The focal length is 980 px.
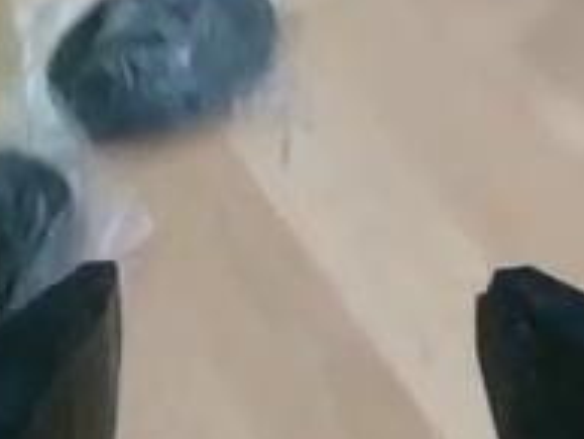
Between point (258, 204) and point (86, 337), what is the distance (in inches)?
10.64

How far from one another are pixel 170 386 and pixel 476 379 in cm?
9.7

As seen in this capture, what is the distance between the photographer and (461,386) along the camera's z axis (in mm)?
309

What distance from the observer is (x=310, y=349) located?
32.4cm

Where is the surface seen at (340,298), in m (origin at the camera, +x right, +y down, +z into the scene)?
(0.015, 0.025, 0.330)

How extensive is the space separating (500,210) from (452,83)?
0.06 metres

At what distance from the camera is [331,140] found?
1.187 feet

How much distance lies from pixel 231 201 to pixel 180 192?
2.1 centimetres

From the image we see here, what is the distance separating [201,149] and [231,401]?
0.10 meters

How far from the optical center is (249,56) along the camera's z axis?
380 millimetres

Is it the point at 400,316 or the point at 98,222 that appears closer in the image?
the point at 400,316

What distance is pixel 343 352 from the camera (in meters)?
0.32

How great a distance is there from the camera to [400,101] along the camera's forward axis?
36.4 cm

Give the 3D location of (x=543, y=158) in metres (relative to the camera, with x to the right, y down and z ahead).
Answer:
(0.084, -0.021, 0.342)

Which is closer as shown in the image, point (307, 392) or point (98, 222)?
point (307, 392)

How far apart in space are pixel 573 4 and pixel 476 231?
0.10 m

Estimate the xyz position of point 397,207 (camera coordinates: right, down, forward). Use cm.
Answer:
(3.5, -0.5, 34.3)

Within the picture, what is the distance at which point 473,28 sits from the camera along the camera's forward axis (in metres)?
0.37

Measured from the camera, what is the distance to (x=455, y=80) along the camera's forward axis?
365 millimetres

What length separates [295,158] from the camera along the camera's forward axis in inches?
14.23

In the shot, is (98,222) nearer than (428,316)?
No
